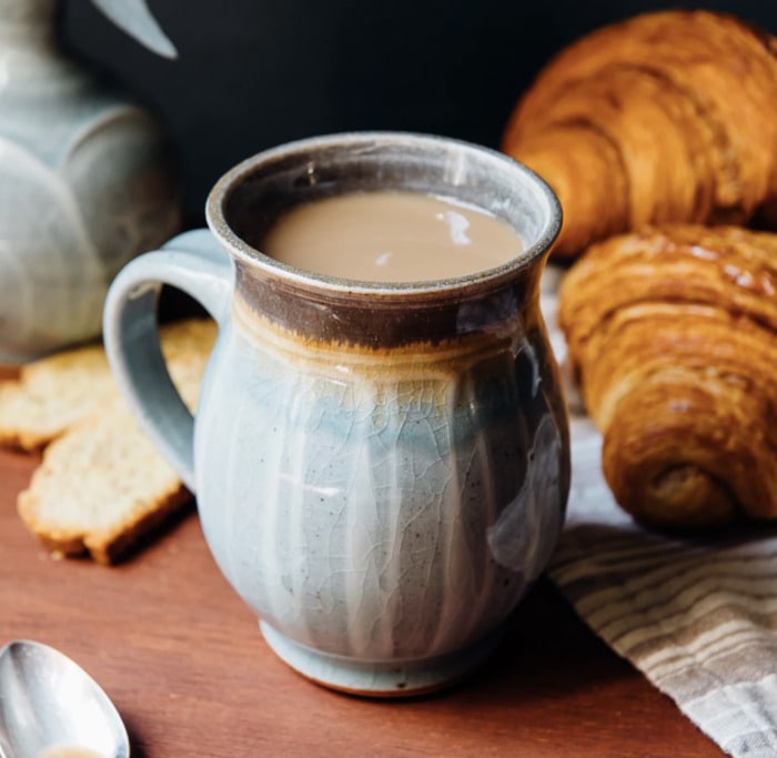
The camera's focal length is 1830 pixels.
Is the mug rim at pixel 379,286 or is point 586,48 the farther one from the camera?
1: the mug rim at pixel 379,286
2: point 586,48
2
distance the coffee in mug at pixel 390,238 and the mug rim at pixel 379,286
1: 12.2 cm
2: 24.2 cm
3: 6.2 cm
3
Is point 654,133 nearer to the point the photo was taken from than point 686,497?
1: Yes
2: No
2
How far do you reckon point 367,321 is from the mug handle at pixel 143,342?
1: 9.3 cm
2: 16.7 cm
1
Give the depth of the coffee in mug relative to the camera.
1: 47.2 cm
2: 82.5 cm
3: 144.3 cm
1
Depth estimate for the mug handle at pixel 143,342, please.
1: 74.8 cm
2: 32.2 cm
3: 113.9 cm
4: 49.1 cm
4
